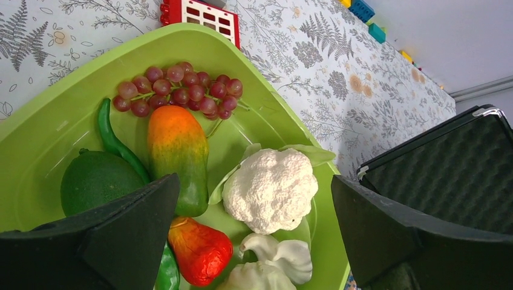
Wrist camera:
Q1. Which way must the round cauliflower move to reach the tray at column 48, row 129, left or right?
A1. Left

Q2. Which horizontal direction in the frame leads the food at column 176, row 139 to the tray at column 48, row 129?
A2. Left

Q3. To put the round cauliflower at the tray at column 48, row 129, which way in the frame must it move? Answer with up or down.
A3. Up

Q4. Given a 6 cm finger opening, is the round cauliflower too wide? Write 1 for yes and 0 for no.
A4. 1

